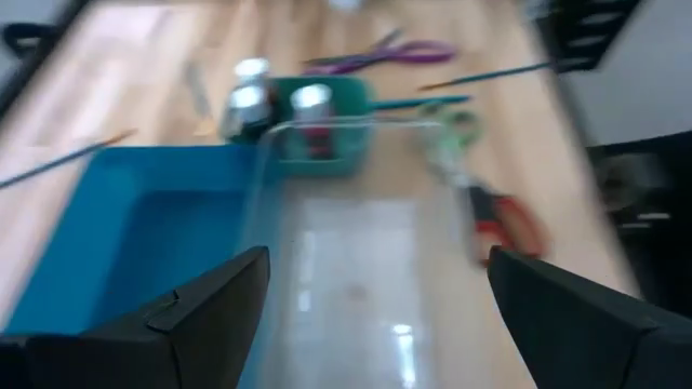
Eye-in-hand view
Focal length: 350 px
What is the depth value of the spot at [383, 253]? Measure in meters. 0.344 metres.
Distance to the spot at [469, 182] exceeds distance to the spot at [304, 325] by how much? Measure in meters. 0.059 metres.
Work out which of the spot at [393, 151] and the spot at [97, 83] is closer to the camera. The spot at [393, 151].
